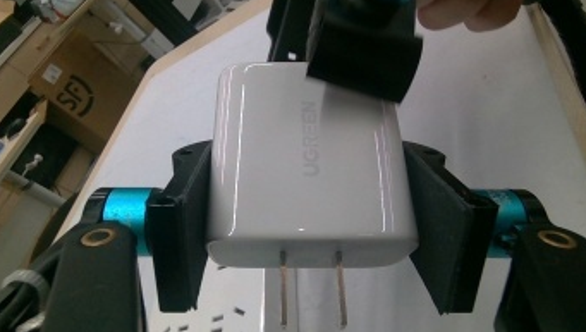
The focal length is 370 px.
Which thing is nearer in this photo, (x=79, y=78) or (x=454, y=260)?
(x=454, y=260)

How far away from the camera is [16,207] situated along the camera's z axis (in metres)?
1.644

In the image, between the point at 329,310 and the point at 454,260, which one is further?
the point at 329,310

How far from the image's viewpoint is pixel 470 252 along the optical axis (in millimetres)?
77

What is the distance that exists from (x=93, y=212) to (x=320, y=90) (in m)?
0.065

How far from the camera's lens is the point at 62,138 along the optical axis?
245.3 centimetres

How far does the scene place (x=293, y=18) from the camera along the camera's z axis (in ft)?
0.531

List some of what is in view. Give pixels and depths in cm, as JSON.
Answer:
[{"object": "charger", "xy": [306, 167], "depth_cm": 9.3}]

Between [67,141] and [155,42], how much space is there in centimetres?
98.4

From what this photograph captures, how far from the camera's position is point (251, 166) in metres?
0.093

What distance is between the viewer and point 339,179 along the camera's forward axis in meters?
0.092

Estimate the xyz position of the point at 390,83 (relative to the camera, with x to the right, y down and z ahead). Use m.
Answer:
(0.026, -0.022, 0.101)

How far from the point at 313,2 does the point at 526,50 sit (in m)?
0.137

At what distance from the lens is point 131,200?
8.0cm

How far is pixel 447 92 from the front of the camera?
23.3cm

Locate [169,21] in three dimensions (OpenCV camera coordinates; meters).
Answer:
(-0.465, -0.542, 1.372)

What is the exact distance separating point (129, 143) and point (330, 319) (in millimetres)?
405

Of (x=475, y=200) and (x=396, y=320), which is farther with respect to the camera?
(x=396, y=320)
